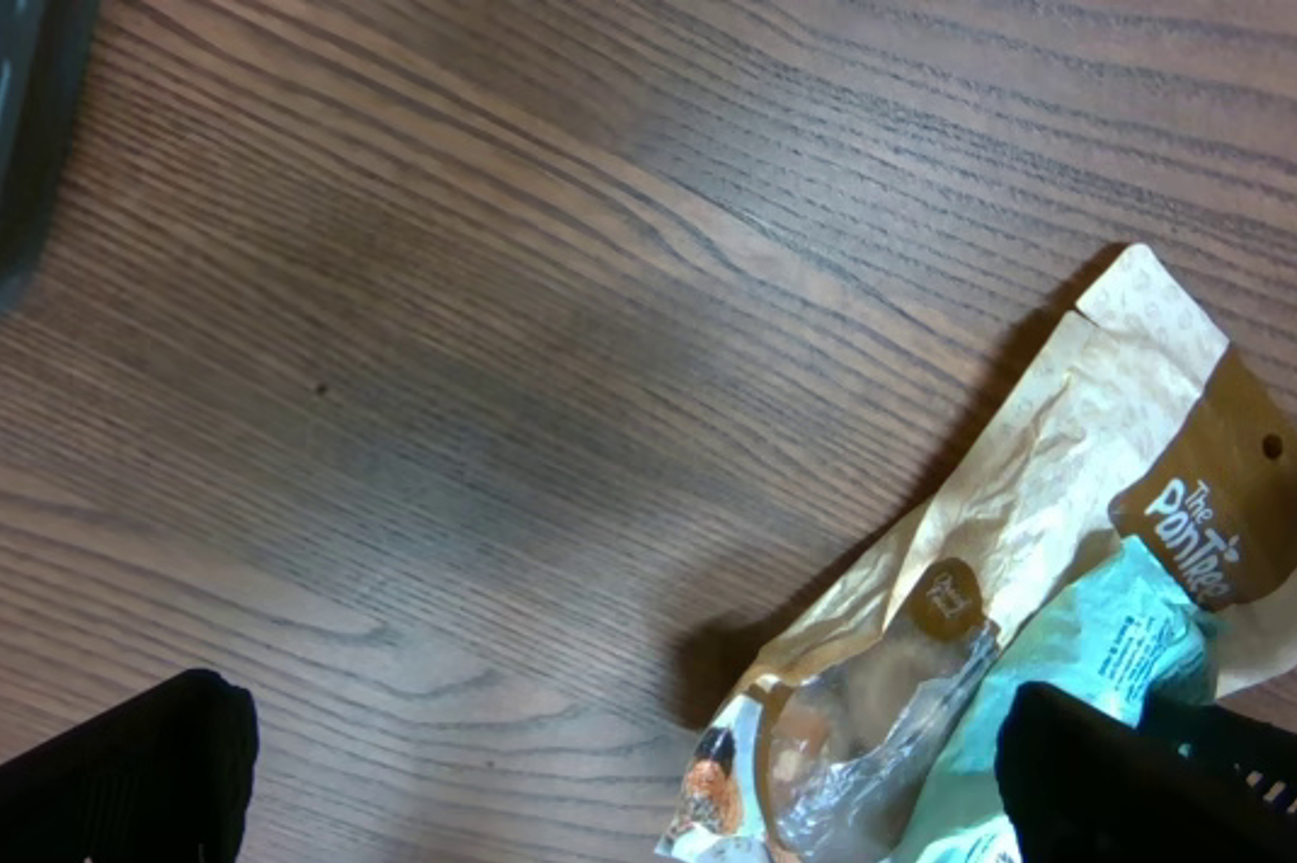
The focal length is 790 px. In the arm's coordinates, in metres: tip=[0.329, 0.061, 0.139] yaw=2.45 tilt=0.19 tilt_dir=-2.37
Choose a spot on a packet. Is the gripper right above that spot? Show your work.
Packet: at (1140, 444)
Going straight down, the gripper lands at: (604, 422)
Offset right in the image ≈ 0.150 m
Offset up in the image ≈ -0.001 m
Image right, in the arm's axes = (cos(yaw), sin(yaw)) = (cos(2.45), sin(2.45)) = (-0.770, 0.638)
Image up, in the arm's axes = (-sin(yaw), cos(yaw)) = (-0.638, -0.770)
Move = offset right × image right + offset up × image up = 0.150 × (-0.770, 0.638) + (-0.001) × (-0.638, -0.770) = (-0.115, 0.096) m
Target = tip + move = (0.329, 0.061) + (-0.115, 0.096) = (0.214, 0.157) m
Distance to move = √((-0.115)² + 0.096²) = 0.150 m
Lined up (within 0.02 m)? 0.150 ≥ 0.02, so no
